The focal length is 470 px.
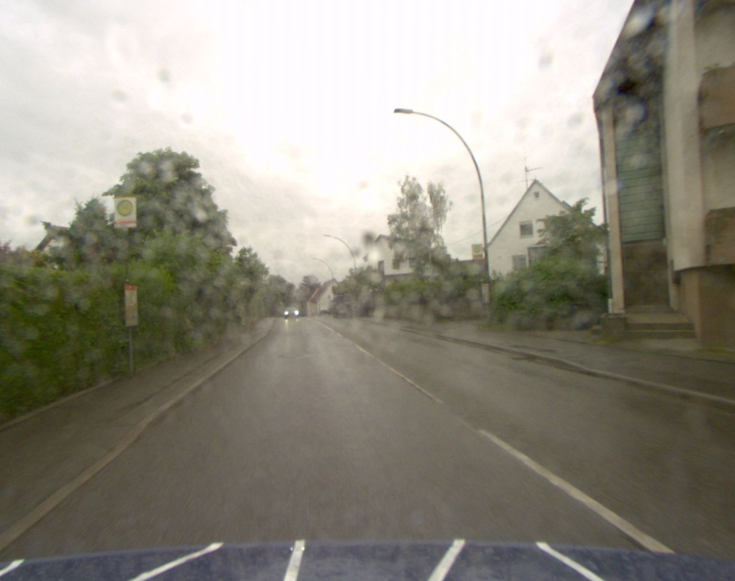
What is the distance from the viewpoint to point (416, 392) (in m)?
8.54

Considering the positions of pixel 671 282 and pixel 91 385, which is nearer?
pixel 91 385

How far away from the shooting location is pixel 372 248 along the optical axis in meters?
68.2

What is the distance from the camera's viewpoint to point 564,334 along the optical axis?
17442 mm

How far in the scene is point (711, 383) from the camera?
861 cm

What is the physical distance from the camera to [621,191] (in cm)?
1725

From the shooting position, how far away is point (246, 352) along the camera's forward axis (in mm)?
15049

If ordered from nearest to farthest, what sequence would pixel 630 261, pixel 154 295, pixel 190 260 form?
pixel 154 295, pixel 190 260, pixel 630 261

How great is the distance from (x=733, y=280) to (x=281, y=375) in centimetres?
982

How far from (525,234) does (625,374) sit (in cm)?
3078

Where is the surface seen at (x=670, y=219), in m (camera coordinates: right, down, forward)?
(9.02, -2.14, 16.00)

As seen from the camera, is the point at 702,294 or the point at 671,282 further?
the point at 671,282

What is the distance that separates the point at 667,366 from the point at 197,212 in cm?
2477

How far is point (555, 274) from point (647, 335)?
18.9 feet

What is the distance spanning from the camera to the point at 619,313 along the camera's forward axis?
16.6 meters

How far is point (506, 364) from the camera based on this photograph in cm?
1202

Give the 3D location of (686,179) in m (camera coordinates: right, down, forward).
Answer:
(6.77, -2.39, 11.48)

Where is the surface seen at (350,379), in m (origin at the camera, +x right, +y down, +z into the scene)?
(-0.46, 1.92, 10.07)

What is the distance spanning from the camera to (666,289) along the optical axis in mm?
16813

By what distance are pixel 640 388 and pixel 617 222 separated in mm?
9383

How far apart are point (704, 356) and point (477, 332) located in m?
10.2

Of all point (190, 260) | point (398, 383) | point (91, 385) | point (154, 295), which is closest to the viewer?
point (91, 385)
